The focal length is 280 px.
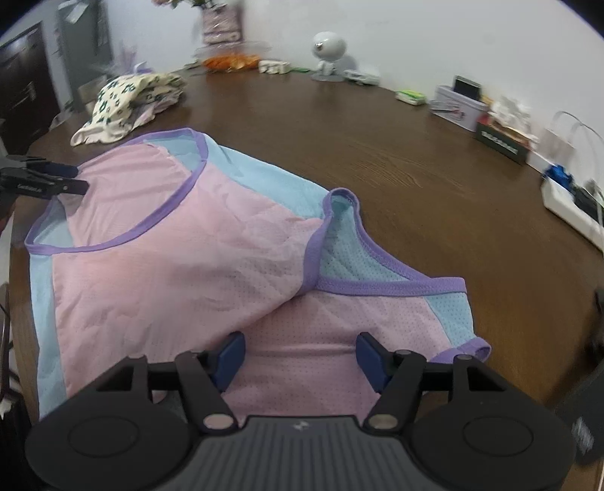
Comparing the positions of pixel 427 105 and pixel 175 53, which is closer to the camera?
pixel 427 105

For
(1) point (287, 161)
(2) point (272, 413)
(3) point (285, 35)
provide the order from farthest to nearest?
(3) point (285, 35) → (1) point (287, 161) → (2) point (272, 413)

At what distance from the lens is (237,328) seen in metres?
0.163

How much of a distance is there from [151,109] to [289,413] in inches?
20.98

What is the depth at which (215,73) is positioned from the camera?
660mm

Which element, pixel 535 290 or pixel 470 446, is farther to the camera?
pixel 535 290

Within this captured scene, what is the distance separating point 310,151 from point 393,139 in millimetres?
130

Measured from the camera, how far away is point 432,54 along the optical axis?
1.377ft

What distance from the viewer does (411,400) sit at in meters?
0.065

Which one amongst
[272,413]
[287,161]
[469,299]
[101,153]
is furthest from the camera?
[101,153]

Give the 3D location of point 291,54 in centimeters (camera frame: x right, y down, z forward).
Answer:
(-3.7, -64.6, 64.9)

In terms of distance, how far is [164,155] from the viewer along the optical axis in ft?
1.004

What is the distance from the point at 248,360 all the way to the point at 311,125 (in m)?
0.340

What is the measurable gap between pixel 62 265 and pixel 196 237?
15.0 cm

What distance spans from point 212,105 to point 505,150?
536 mm

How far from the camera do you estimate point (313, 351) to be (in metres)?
0.158

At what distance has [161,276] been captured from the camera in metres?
0.186

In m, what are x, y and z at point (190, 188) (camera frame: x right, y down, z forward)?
(-0.115, -0.084, 0.260)

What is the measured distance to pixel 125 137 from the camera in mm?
375

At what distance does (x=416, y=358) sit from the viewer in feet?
0.293

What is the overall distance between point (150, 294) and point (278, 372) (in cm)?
10.6

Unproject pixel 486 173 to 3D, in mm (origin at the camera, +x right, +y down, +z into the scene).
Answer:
(256, -138, 315)

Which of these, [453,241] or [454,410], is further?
[453,241]
